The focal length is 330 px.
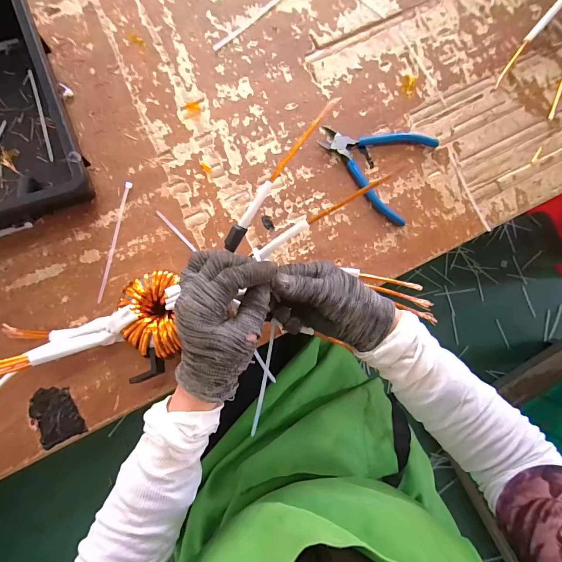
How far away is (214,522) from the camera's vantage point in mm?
401

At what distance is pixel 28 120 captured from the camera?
39.1 centimetres

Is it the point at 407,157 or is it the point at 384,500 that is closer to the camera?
the point at 384,500

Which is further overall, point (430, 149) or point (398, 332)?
point (430, 149)

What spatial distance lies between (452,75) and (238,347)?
45.3 cm

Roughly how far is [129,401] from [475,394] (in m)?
0.368

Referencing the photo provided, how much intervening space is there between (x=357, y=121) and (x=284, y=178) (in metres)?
0.123

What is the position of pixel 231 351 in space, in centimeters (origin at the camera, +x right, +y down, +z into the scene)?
(-4.1, 5.8, 27.1)

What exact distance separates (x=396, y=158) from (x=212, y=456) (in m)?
0.457

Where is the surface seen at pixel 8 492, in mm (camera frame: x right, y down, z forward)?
(-926, 716, 1112)

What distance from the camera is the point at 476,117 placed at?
17.10 inches

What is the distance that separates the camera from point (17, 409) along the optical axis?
14.32 inches

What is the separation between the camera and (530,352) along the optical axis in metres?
1.111

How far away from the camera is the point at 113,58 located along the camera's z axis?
0.410 metres

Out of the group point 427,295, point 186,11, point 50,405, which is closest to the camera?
point 50,405

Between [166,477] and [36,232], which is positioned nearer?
[166,477]

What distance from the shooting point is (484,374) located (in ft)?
3.804

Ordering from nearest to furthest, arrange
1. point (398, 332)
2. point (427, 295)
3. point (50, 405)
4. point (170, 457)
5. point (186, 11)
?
point (170, 457) → point (398, 332) → point (50, 405) → point (186, 11) → point (427, 295)

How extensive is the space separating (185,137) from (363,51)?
26.1 centimetres

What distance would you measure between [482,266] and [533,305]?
22.5cm

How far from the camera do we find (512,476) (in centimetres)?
30.4

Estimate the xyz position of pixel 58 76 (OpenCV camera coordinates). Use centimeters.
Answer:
(-27.2, -25.0, 40.0)

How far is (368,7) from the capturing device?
43.5 centimetres
